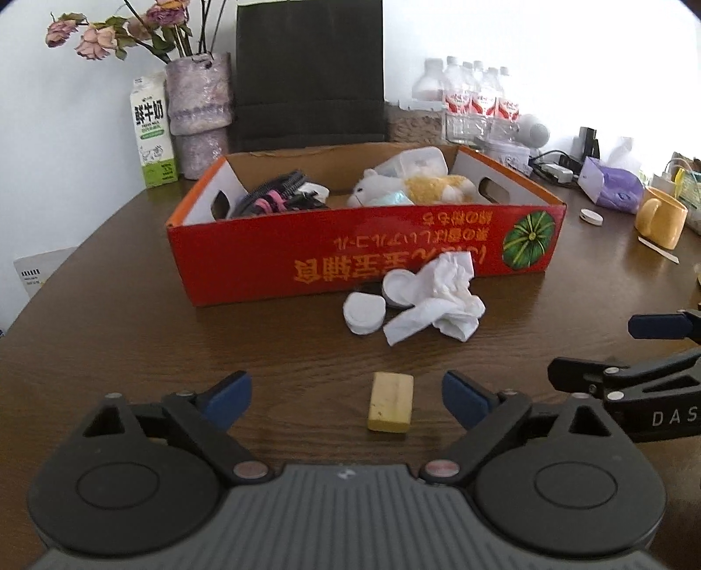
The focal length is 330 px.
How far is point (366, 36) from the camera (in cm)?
41.6
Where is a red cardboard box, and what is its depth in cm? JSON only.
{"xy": [288, 254], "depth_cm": 22.6}
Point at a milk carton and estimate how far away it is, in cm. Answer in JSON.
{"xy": [149, 112], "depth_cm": 46.8}
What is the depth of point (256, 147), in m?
0.529
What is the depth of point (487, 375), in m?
0.188
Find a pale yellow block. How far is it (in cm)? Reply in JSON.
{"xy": [393, 390], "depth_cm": 16.7}
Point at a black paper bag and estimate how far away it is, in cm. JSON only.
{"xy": [310, 82], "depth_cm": 46.8}
